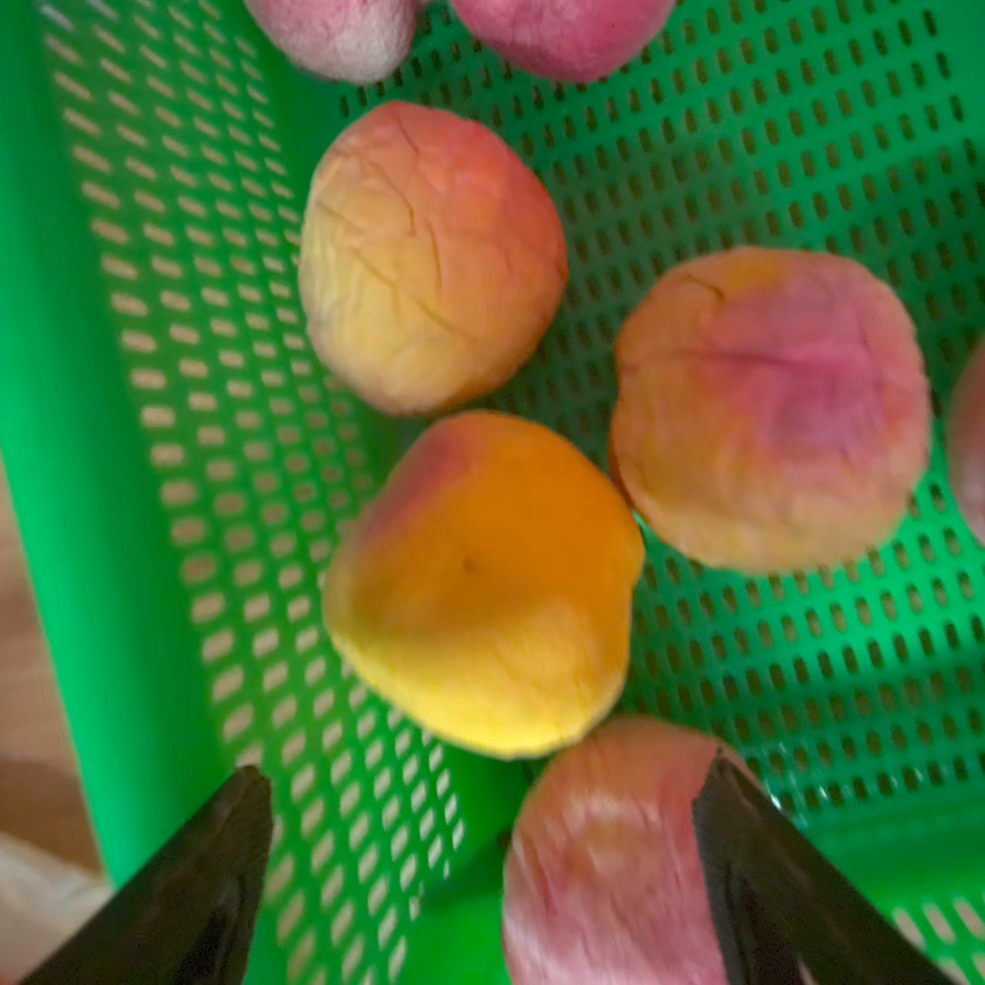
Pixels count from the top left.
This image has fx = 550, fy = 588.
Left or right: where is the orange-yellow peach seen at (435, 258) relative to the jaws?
Left.
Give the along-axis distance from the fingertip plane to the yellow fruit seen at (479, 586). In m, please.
0.026 m.
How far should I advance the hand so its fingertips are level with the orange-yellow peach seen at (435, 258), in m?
0.062 m.
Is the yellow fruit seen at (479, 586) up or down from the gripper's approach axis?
Up.
